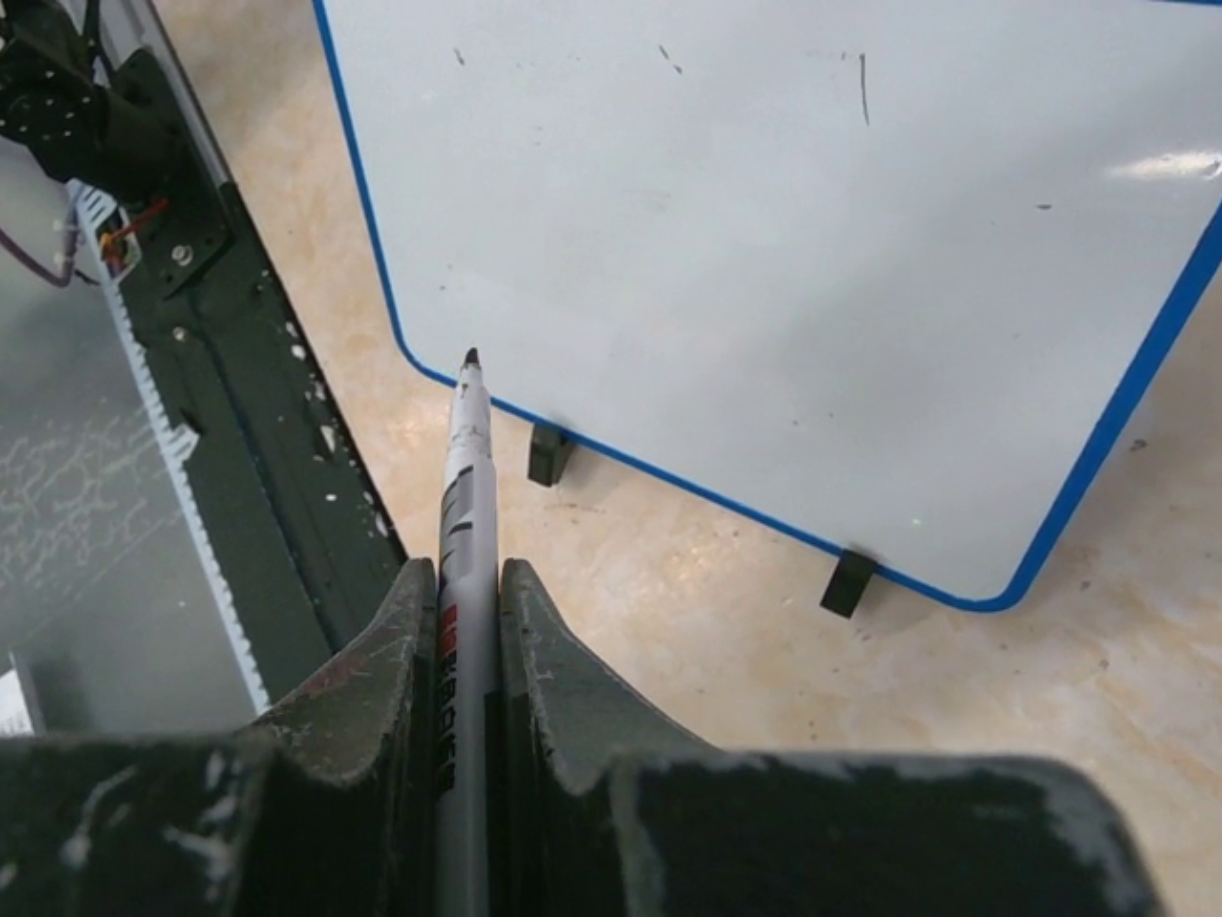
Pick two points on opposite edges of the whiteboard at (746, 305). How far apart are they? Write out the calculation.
Real size ≈ 31.0 cm
Opposite edges: (390, 305), (1192, 305)
Size in pixels = 1192 - 390 = 802 px
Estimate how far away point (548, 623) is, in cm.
10.5
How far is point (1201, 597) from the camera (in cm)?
29.4
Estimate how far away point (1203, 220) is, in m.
0.185
